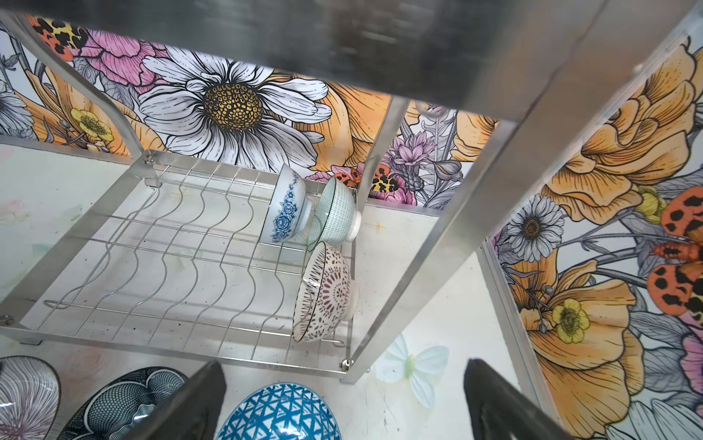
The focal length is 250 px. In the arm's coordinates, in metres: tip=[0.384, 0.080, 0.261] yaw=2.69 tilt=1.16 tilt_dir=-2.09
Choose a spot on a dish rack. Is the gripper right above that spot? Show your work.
Dish rack: pixel (432, 244)
Going straight down, the gripper lands at: (312, 417)
Offset right in the picture ≈ 0.042 m
Offset up in the picture ≈ 0.050 m
Picture right, in the arm's axes = (cos(yaw), sin(yaw)) = (cos(2.69), sin(2.69)) = (-0.900, 0.436)
Picture up, in the arm's axes = (-sin(yaw), cos(yaw)) = (-0.436, -0.900)
Move = offset right · picture right + offset up · picture up = 0.042 · (-0.900, 0.436) + 0.050 · (-0.436, -0.900) = (-0.060, -0.027) m
New position = tip + move = (0.384, 0.080) + (-0.060, -0.027) = (0.324, 0.053) m
Length of the move = √((-0.060)² + (-0.027)²) = 0.066 m
Lined up (within 0.02 m)? 0.066 ≥ 0.02, so no
